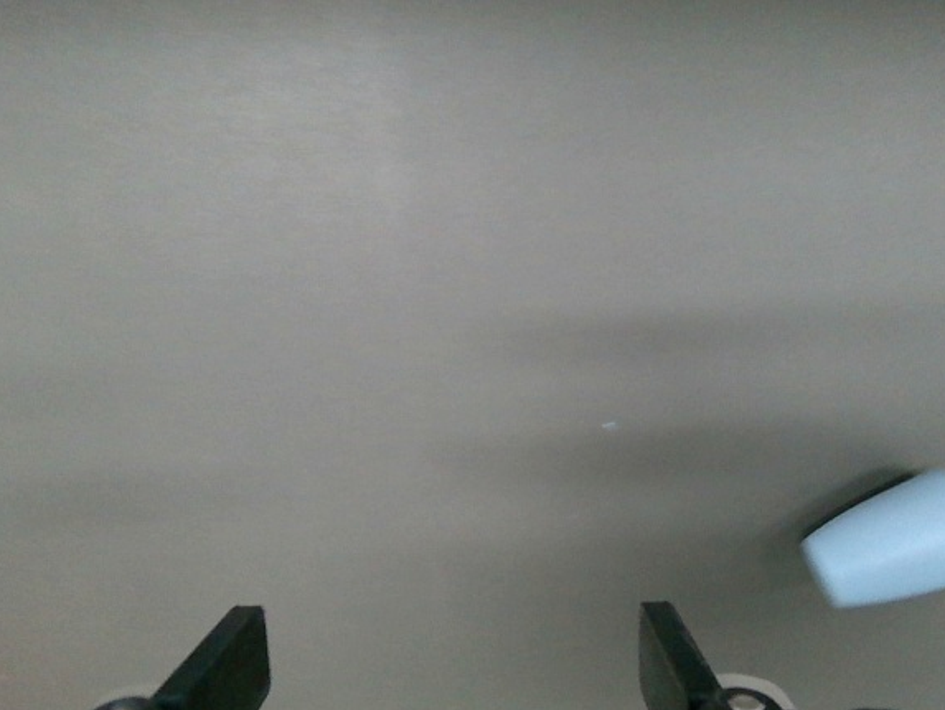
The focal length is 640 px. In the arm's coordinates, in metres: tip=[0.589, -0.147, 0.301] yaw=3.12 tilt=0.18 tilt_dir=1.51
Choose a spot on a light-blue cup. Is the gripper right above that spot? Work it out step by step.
Light-blue cup: pixel (922, 537)
Spot straight below the gripper: (484, 375)
Gap right in the image ≈ 0.309 m
Gap up in the image ≈ -0.114 m
Image right, in the arm's axes = (cos(yaw), sin(yaw)) = (cos(3.12), sin(3.12)) = (-1.000, 0.022)
Image up, in the arm's axes = (-sin(yaw), cos(yaw)) = (-0.022, -1.000)
Move = gap right * image right + gap up * image up = 0.309 * (-1.000, 0.022) + (-0.114) * (-0.022, -1.000) = (-0.306, 0.121) m
Goal = tip + move = (0.589, -0.147) + (-0.306, 0.121) = (0.283, -0.026) m
Length of the move = sqrt((-0.306)^2 + 0.121^2) = 0.329 m
Lined up (within 0.02 m)? 0.329 >= 0.02, so no
